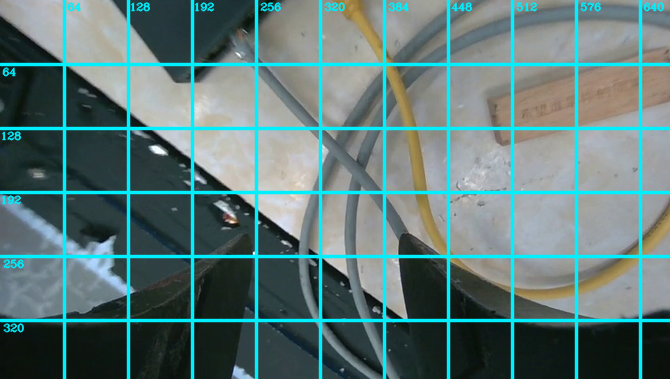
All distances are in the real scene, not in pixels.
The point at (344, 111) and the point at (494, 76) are 0.083 m apart.
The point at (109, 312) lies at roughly 0.065 m from the camera.
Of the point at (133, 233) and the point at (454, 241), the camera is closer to the point at (454, 241).
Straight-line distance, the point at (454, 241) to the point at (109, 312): 0.186 m.
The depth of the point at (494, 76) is 0.179 m.
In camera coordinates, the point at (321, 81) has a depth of 0.198 m.
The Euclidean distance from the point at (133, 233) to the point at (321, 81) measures 0.178 m.
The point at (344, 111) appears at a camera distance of 0.200 m.
